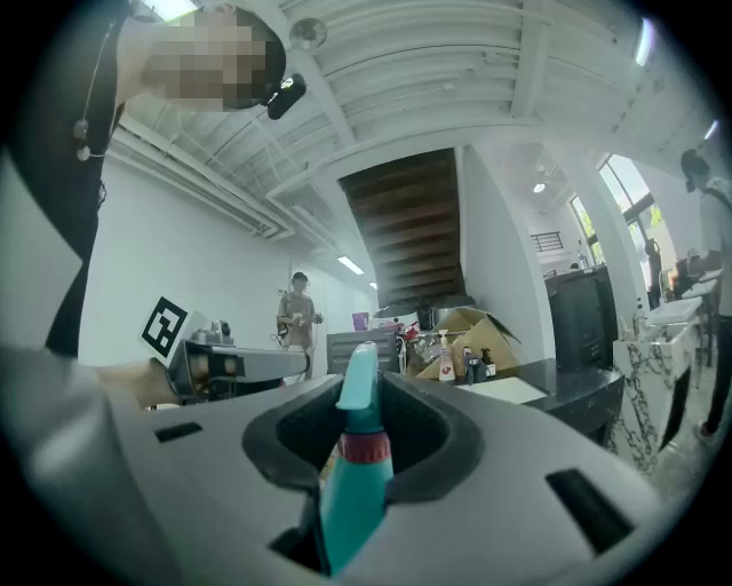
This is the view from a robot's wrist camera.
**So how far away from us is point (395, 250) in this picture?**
2.41 metres.

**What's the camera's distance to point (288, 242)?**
2.64 metres.

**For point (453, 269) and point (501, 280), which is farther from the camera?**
Point (453, 269).

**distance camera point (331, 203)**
1.92 metres.

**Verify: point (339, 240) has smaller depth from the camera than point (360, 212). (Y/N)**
N.

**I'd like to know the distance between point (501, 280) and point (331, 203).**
2.00 metres.

